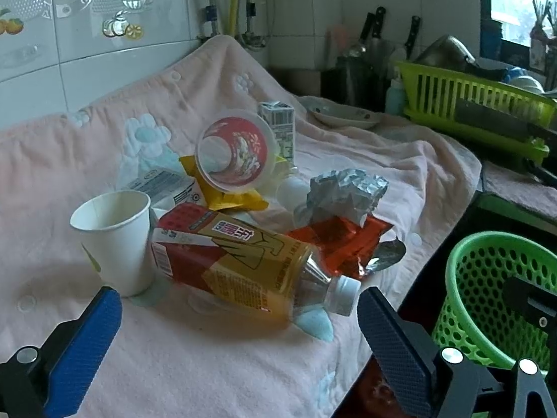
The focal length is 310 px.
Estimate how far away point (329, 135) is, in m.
0.59
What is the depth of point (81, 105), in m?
0.51
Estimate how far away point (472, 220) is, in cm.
43.3
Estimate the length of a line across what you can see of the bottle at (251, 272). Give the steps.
Physical size ~ 6.4 cm
Opposite edges: (240, 305), (267, 231)
Size in the image = sqrt((267 - 240)**2 + (305 - 231)**2) = 79 px
